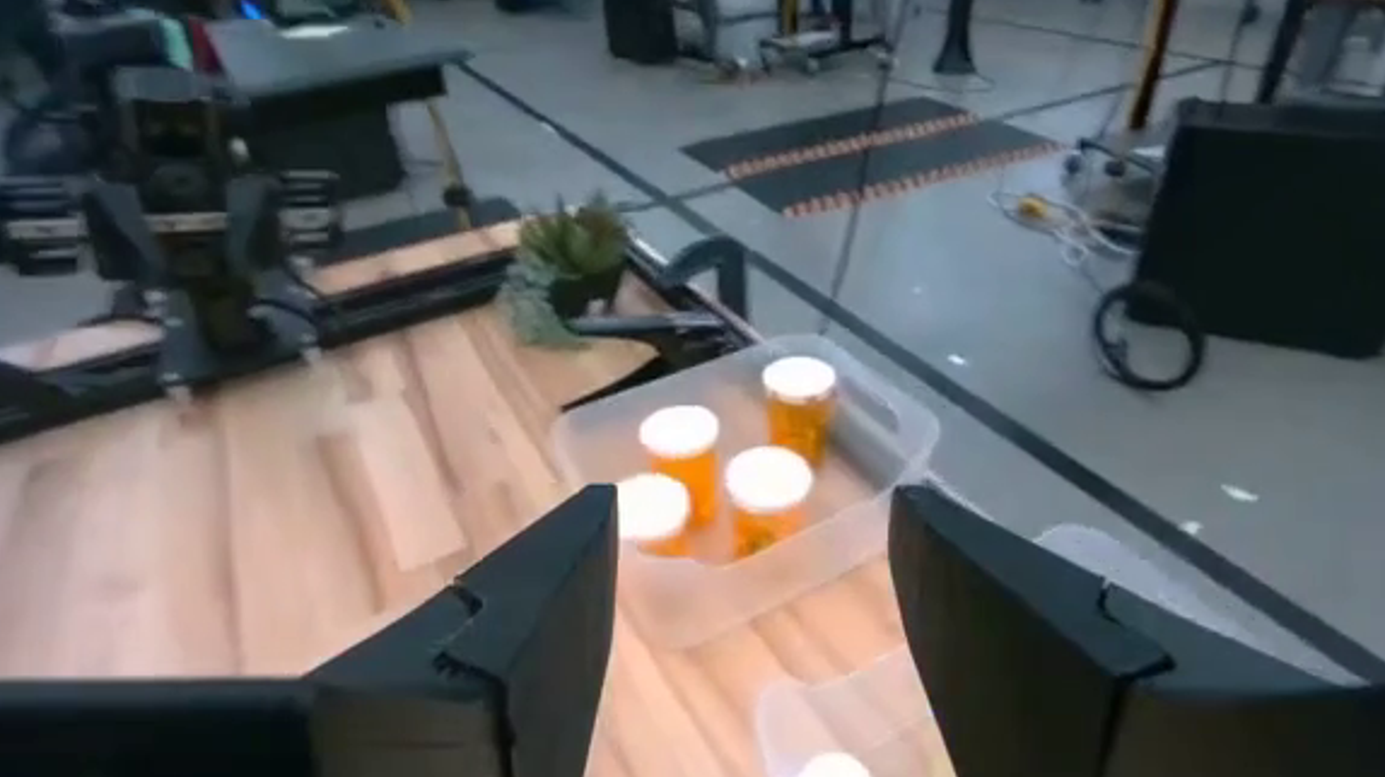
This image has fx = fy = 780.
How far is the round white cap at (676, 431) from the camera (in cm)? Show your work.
Real size ≈ 4.6 cm
Edges: (640, 431), (717, 431)
Size in the image = 717 − 640 = 77 px
Distance = focal length × real size ÷ size in the image = 780 × 4.6 ÷ 77 = 46.6 cm
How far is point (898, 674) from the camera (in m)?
0.36
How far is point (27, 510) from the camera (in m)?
0.55
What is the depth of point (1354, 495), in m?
1.61
